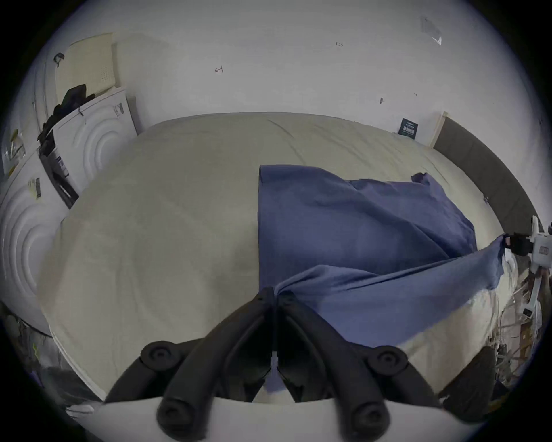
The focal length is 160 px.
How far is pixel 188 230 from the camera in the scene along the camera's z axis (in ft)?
0.796

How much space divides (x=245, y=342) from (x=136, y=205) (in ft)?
1.233

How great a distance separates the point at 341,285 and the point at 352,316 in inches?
1.68

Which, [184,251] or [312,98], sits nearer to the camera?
[184,251]

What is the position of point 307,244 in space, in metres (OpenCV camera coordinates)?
(0.041, 0.030, 0.215)

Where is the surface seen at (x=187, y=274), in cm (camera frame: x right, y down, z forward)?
(-12.3, 7.3, 19.8)

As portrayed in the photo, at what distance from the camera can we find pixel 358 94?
693mm

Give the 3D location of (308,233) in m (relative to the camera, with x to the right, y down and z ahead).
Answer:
(0.045, 0.016, 0.225)

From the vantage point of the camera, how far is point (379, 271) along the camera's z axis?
0.190 metres

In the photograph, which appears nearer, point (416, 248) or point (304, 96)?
point (416, 248)

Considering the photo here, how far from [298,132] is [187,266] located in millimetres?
540

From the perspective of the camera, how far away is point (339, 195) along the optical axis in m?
0.260

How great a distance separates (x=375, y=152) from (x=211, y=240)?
576 millimetres

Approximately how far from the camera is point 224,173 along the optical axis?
34.0 cm

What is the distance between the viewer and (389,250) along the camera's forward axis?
205 millimetres

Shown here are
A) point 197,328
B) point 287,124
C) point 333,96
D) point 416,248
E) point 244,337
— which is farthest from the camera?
point 333,96

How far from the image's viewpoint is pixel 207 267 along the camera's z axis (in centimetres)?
20.7

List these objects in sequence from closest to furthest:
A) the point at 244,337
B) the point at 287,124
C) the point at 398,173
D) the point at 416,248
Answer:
1. the point at 244,337
2. the point at 416,248
3. the point at 398,173
4. the point at 287,124

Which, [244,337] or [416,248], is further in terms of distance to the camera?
[416,248]

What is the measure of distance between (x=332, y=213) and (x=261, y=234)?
11.4 cm

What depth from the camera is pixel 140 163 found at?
1.279 ft

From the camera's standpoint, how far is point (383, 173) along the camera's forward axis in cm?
38.6

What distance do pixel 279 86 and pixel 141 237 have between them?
3.082 ft
